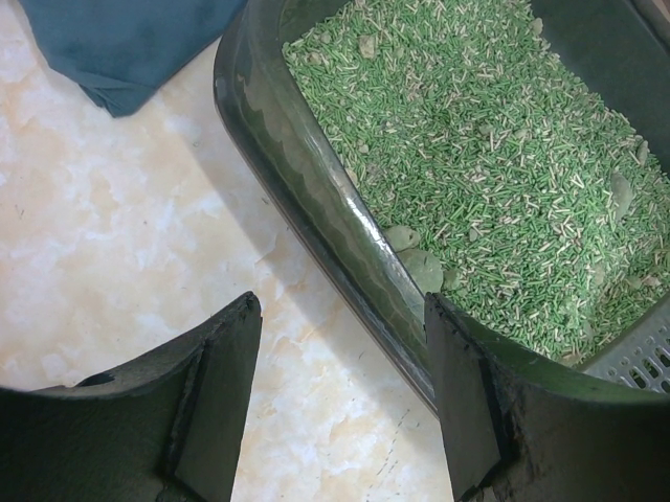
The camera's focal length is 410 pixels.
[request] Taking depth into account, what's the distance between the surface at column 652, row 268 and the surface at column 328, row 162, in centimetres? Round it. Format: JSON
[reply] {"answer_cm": 25}
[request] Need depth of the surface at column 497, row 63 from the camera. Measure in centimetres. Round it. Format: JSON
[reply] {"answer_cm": 29}
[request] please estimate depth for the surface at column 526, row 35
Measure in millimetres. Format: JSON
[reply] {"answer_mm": 303}
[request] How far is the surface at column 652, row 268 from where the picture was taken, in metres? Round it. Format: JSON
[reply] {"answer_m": 0.28}
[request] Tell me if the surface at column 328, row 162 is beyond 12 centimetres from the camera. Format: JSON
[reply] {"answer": true}
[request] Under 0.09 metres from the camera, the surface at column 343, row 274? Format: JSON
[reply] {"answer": false}
